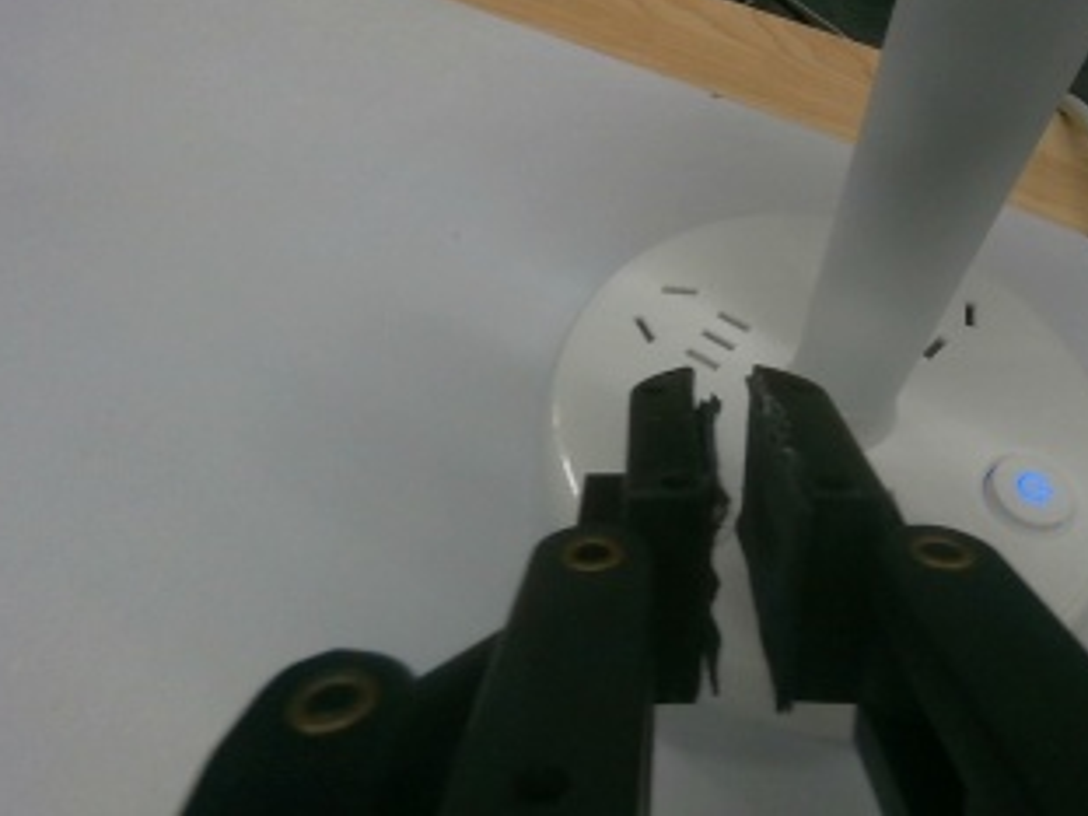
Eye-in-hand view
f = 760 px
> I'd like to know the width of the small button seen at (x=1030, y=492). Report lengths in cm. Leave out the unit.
1.7
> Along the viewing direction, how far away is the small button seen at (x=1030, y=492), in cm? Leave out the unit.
14.5
